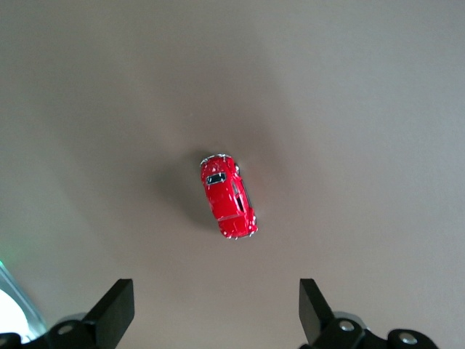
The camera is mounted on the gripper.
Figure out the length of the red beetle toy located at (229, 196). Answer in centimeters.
About 10.5 cm.
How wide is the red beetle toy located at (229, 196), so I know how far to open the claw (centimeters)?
About 4.6 cm.
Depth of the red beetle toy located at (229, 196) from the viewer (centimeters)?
About 31.6 cm.
